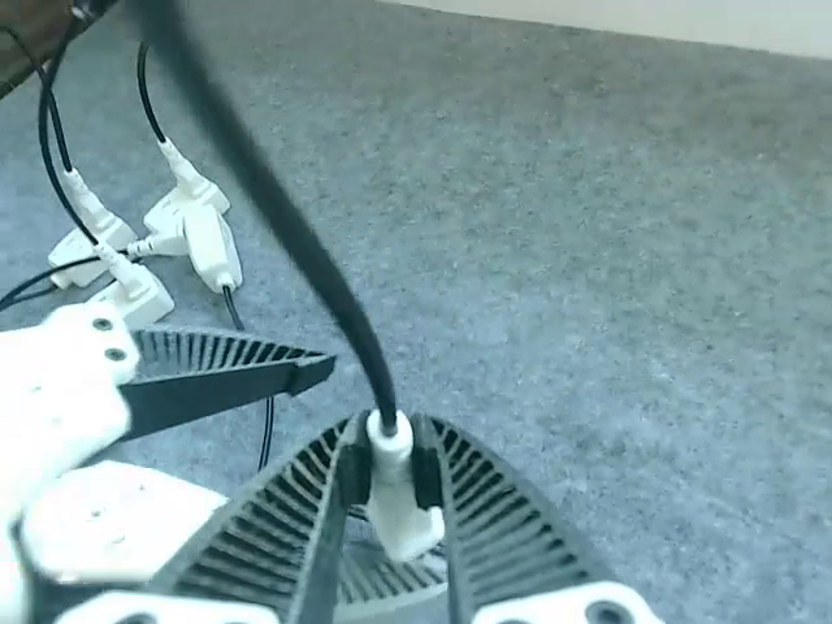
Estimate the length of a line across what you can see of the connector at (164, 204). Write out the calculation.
Physical size ≈ 4.8 cm
Edges: (145, 224), (197, 171)
Size in the image = √((197 - 145)² + (224 - 171)²) = 74 px
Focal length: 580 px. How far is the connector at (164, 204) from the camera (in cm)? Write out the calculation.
Distance from the camera = focal length · physical size / size in the image = 580 · 4.8 / 74 = 37.6 cm
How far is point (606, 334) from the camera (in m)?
0.289
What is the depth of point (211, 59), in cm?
50.1
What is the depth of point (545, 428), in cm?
26.8
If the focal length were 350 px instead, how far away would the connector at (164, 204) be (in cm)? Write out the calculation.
Distance from the camera = focal length · physical size / size in the image = 350 · 4.8 / 74 = 22.7 cm
